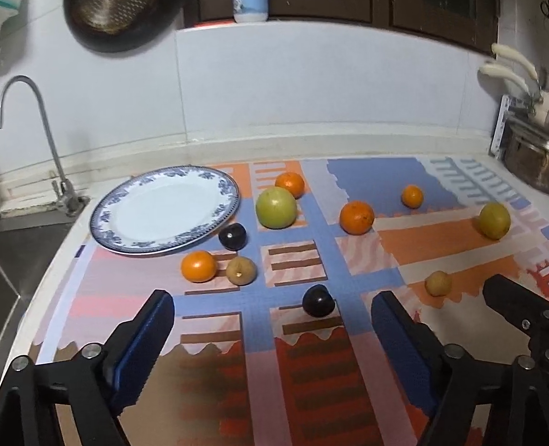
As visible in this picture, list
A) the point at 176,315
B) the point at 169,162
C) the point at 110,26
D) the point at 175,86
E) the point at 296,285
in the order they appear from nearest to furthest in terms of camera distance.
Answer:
the point at 176,315
the point at 296,285
the point at 110,26
the point at 175,86
the point at 169,162

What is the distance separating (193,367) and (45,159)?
0.53 meters

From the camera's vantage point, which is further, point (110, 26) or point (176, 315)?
point (110, 26)

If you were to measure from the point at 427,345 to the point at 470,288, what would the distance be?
240 mm

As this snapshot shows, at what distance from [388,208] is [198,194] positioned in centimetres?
27.0

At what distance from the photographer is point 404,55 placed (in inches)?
16.63

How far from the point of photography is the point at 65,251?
1.003ft

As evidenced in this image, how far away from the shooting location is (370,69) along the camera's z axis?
436 mm

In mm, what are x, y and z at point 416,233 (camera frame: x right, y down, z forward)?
(177, 14, 322)

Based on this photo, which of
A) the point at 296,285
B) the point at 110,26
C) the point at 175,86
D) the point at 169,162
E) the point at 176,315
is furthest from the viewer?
the point at 169,162

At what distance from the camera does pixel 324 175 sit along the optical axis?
44.5cm

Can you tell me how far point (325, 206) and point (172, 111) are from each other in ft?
1.00

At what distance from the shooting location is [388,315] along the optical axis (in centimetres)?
9.4

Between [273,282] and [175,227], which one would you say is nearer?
[273,282]

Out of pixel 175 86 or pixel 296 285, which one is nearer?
pixel 296 285

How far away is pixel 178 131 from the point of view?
1.513 feet

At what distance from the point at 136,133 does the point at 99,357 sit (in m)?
0.47

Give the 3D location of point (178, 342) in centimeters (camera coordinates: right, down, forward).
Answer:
(-8.0, 10.0, 21.4)

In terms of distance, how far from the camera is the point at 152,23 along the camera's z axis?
1.050ft

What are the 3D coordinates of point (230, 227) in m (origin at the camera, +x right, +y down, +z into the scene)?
(-0.047, 0.005, 0.302)

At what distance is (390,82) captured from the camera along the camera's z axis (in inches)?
17.86

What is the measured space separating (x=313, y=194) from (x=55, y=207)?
0.47m

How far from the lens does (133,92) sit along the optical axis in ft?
1.32
